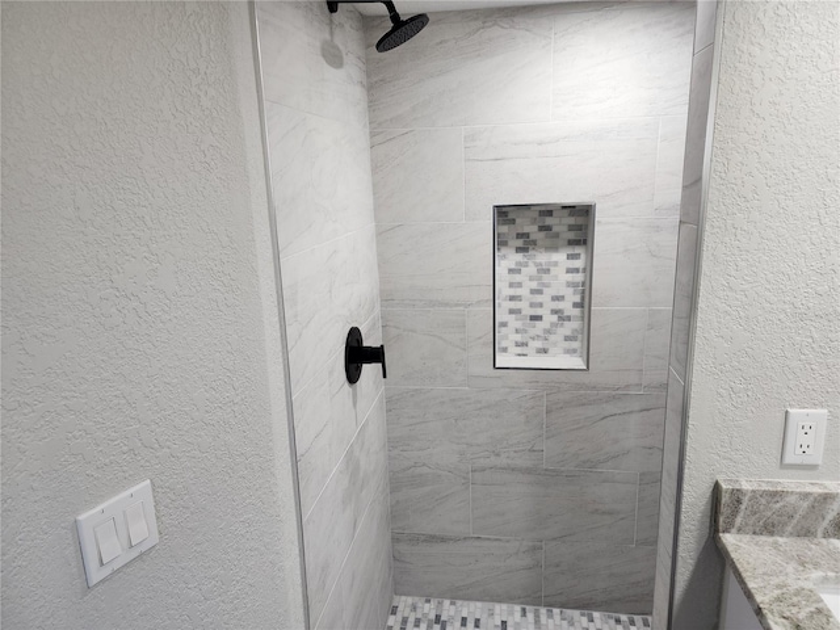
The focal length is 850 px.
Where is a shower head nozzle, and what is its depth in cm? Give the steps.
Position in the image: (402, 32)
Endpoints: (377, 49), (428, 16)
Apparent size = √((428 - 377)² + (49 - 16)²) = 61 px
Real size ≈ 14.6 cm
Depth = focal length × real size / apparent size = 850 × 14.6 / 61 = 203.4 cm
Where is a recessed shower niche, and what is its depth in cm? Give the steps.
Position in the image: (542, 285)
Endpoints: (540, 369), (545, 204)
Apparent size = √((545 - 540)² + (369 - 204)²) = 165 px
Real size ≈ 50.3 cm
Depth = focal length × real size / apparent size = 850 × 50.3 / 165 = 259.1 cm
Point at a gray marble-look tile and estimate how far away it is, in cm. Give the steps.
Position in the image: (343, 507)
Endpoints: (311, 617), (382, 397)
Apparent size = √((382 - 311)² + (617 - 397)²) = 231 px
Real size ≈ 58.8 cm
Depth = focal length × real size / apparent size = 850 × 58.8 / 231 = 216.4 cm
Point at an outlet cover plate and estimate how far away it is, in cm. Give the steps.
Position in the image: (792, 436)
Endpoints: (797, 465), (810, 410)
Apparent size = √((810 - 797)² + (465 - 410)²) = 57 px
Real size ≈ 11.1 cm
Depth = focal length × real size / apparent size = 850 × 11.1 / 57 = 165.5 cm
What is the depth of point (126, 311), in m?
1.33
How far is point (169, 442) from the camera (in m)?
1.41
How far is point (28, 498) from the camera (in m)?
1.22
